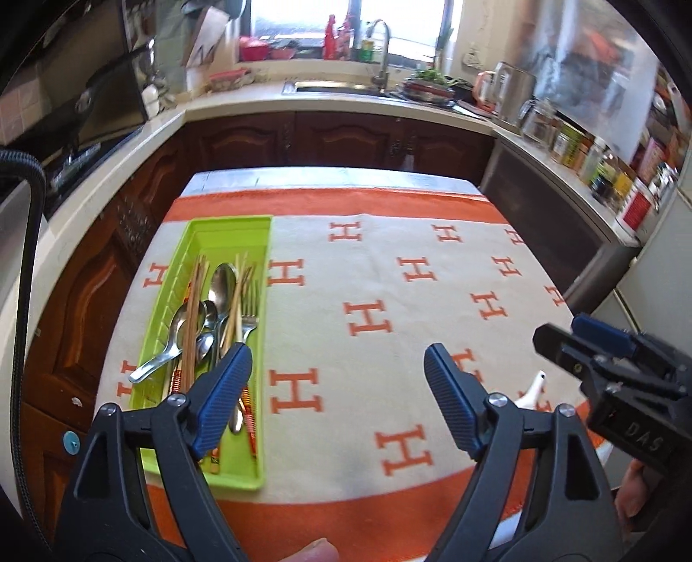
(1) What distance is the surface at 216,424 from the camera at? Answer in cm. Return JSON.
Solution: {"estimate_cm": 7.5}
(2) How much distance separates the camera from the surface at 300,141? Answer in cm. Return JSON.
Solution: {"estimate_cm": 78.5}
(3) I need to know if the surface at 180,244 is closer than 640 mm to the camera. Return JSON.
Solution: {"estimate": true}
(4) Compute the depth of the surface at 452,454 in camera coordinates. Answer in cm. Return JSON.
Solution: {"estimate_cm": 19.0}
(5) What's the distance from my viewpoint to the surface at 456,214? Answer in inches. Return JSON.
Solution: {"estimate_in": 18.9}
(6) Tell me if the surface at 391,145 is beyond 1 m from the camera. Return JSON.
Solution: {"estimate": false}
